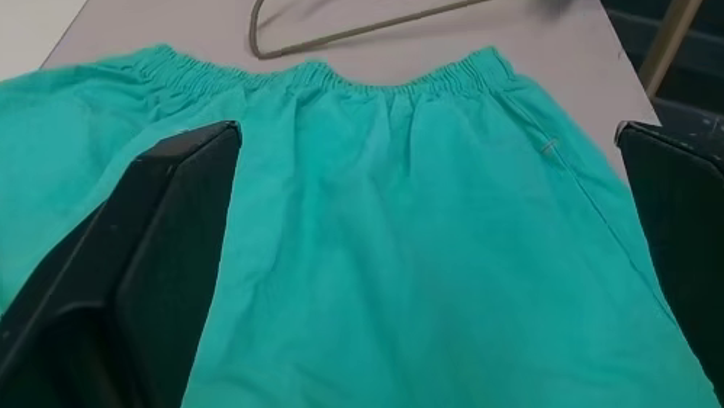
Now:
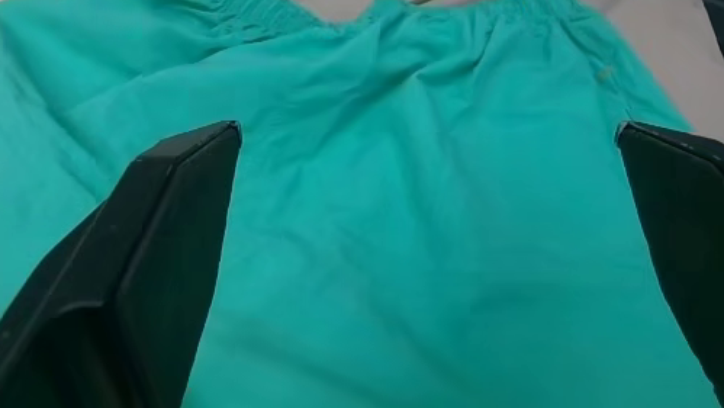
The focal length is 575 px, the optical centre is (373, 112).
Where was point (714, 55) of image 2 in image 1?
[644, 105]
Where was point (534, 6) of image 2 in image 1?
[464, 80]
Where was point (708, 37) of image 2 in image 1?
[636, 84]
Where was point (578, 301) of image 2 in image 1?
out of view
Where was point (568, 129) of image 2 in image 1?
[520, 213]
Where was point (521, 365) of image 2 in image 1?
out of view
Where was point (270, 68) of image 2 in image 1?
hidden
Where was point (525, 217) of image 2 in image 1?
[492, 322]
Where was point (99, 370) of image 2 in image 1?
on the gripper
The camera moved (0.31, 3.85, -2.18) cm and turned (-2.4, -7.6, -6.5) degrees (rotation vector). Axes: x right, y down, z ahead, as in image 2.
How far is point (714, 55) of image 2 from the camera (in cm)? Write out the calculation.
Same point in image 1: (644, 105)
Lens distortion: small
Without the rotation = (644, 105) rotated by (2.4, 7.6, 6.5) degrees = (744, 117)
Shift in y = 117 - 55 = 62 px
Pixels from centre = 117 - 112 = 5 px
Depth = (focal length * move down - pixels from centre * move ahead) / shift = (575 * 3.85 - 5 * (-2.18)) / 62 = (2213.75 - (-10.9)) / 62 = 2224.65 / 62 = 35.9 cm
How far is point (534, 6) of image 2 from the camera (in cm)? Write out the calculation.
Same point in image 1: (464, 80)
Lens distortion: small
Without the rotation = (464, 80) rotated by (2.4, 7.6, 6.5) degrees = (549, 70)
Shift in y = 70 - 6 = 64 px
Pixels from centre = 70 - 112 = -42 px
Depth = (focal length * move down - pixels from centre * move ahead) / shift = (575 * 3.85 - (-42) * (-2.18)) / 64 = (2213.75 - 91.56) / 64 = 2122.19 / 64 = 33.2 cm
